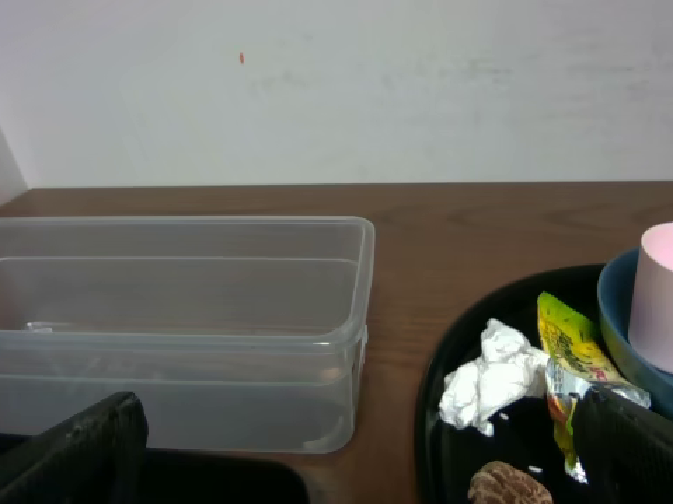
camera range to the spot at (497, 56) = 52.4 cm.
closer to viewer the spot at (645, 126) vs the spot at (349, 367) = The spot at (349, 367).
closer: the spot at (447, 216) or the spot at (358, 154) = The spot at (447, 216).
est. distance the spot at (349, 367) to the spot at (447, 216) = 33.6 cm.
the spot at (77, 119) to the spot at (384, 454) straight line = 61.1 cm.
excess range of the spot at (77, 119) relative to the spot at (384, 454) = 37.1 cm.
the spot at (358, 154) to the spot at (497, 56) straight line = 20.6 cm.
